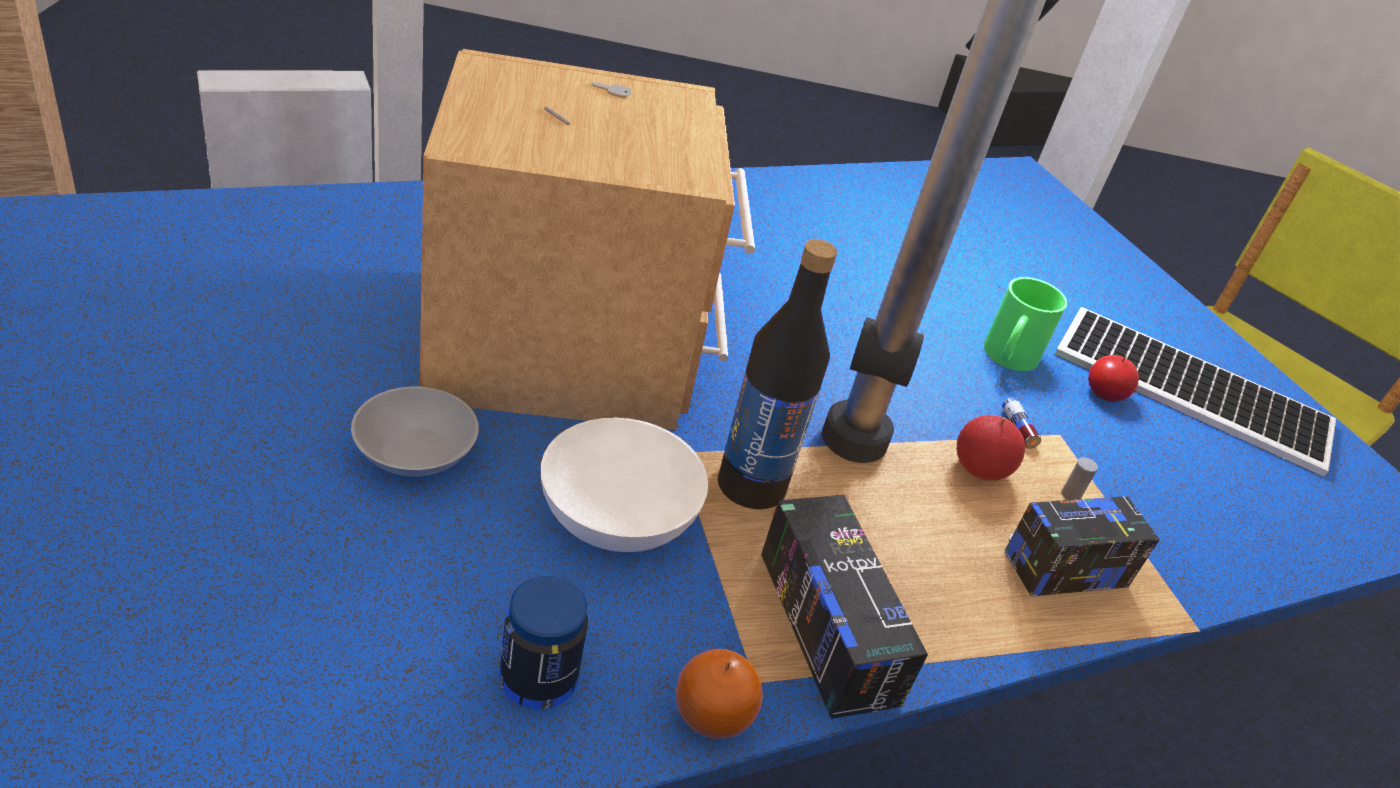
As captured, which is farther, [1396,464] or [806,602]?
[1396,464]

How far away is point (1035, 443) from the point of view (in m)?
1.288

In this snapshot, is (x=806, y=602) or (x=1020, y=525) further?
(x=1020, y=525)

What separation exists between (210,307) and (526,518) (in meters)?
0.471

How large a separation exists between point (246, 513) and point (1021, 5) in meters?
0.820

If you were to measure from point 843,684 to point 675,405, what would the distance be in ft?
1.254

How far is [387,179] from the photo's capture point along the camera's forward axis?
249.3cm

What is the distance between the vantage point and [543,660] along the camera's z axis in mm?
858

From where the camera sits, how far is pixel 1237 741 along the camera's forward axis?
81.49 inches

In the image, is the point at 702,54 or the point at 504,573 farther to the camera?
the point at 702,54

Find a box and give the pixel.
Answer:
[841, 606]

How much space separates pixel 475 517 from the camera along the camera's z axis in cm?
105.7

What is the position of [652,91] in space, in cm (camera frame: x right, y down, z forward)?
(-5.2, -33.0, 117.7)

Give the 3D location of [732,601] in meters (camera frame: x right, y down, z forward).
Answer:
(0.031, 0.198, 1.033)

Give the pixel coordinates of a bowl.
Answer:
(623, 483)

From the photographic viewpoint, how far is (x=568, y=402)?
1.176m

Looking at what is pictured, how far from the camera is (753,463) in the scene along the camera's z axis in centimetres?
109.5

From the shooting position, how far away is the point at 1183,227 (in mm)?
3748

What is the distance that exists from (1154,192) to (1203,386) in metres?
2.773
